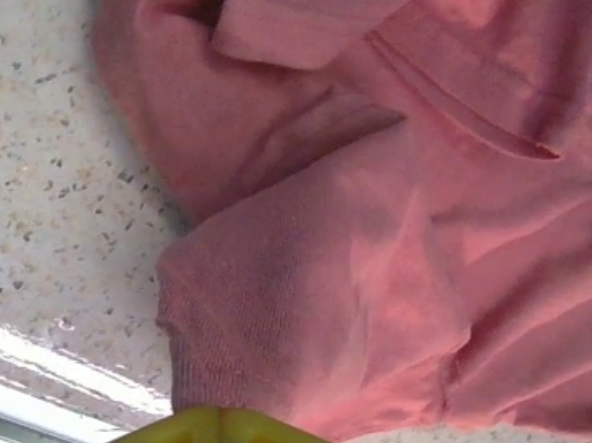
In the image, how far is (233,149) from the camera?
21.8cm

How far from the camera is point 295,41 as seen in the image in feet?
0.691

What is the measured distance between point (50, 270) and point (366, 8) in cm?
14.1

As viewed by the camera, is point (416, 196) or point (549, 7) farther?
point (549, 7)

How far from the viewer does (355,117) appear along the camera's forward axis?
0.753 ft

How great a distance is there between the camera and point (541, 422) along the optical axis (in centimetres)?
32.4

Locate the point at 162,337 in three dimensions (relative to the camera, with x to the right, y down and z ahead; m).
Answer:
(-0.051, 0.044, 0.237)

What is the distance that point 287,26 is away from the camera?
0.677 ft

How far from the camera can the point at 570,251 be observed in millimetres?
311

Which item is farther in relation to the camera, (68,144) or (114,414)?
(114,414)

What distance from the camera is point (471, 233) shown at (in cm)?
28.5

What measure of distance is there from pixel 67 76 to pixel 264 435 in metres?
0.160

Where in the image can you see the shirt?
(342, 311)

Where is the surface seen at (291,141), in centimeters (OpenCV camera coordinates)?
(-0.2, -2.8, 22.3)

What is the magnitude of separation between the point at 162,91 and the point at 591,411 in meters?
0.274

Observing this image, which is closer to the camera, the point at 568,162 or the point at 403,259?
the point at 403,259

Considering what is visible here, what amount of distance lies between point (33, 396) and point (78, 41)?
12.8 centimetres

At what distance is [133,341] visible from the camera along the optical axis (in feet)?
0.764
